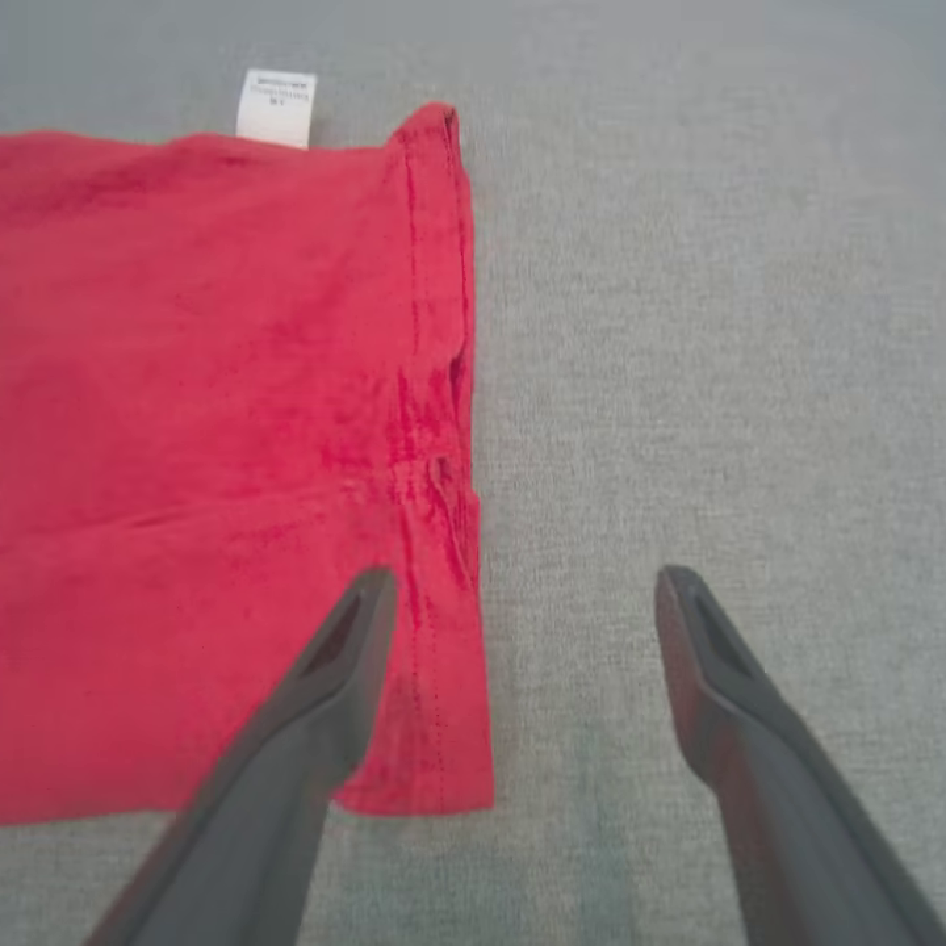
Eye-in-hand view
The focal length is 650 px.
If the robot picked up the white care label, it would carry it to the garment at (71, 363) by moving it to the left in the frame.
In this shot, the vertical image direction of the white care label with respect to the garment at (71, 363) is up.
